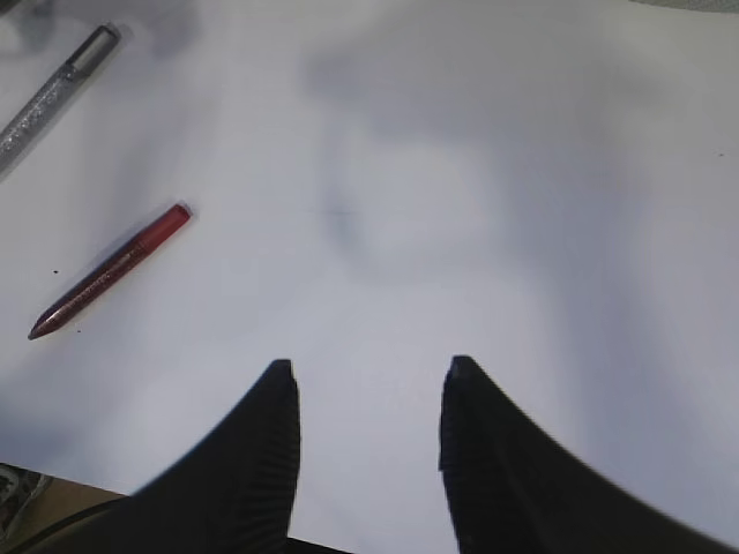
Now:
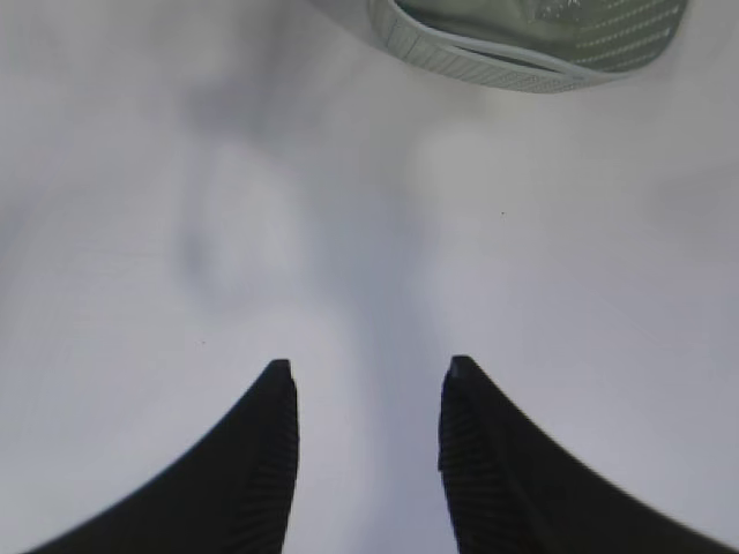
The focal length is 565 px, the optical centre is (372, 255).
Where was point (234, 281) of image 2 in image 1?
[423, 235]
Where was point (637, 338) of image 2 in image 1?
out of view
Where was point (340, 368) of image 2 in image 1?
[530, 324]
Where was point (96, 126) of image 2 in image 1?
[296, 92]
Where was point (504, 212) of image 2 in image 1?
[723, 154]
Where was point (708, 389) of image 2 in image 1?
out of view
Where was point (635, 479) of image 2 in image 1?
out of view
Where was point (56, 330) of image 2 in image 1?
[268, 281]
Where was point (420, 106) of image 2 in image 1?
[622, 40]
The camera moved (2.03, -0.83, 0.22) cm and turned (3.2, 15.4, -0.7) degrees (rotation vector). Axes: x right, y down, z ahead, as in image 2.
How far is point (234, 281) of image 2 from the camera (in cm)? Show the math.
Same point in image 1: (423, 235)
Lens distortion: small
Corrected for the turn = (423, 235) rotated by (-3.2, -15.4, 0.7) degrees = (270, 266)
Disparity in x = 270 − 234 = 36 px
Pixels from centre = 270 − 372 = -102 px
Depth = (focal length × move right − pixels from centre × move ahead) / disparity = (565 × 2.03 − (-102) × 0.22) / 36 = (1146.95 − (-22.44)) / 36 = 1169.39 / 36 = 32.5 cm
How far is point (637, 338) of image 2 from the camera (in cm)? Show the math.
Same point in image 1: out of view, so can't triangulate
Depth ≈ 36.3 cm
